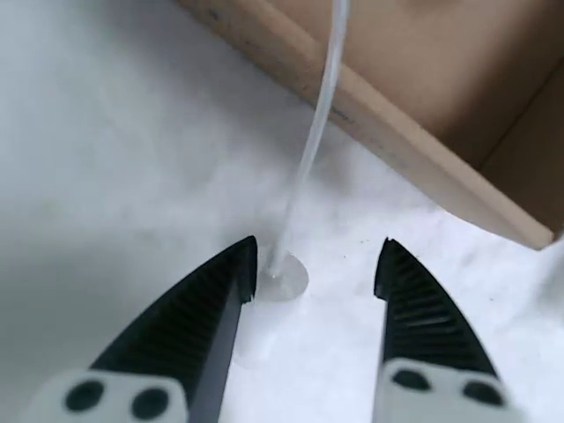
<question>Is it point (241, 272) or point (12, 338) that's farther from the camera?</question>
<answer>point (12, 338)</answer>
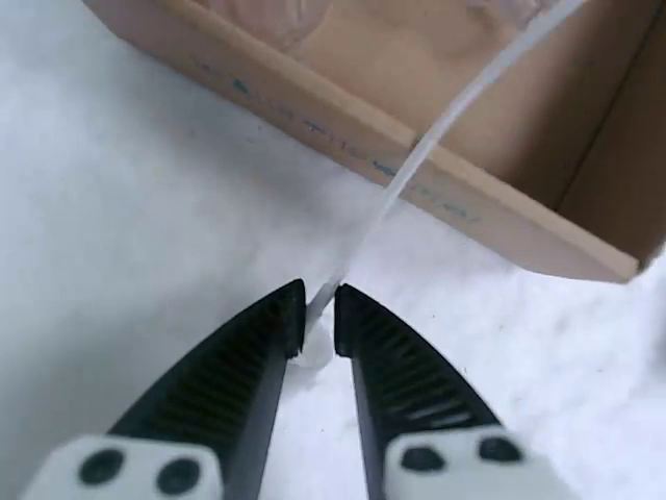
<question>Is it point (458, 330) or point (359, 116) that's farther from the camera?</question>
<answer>point (458, 330)</answer>
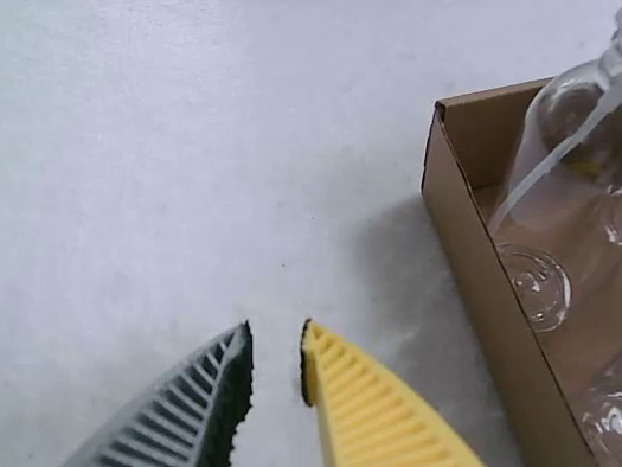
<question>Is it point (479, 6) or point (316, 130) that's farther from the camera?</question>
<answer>point (479, 6)</answer>
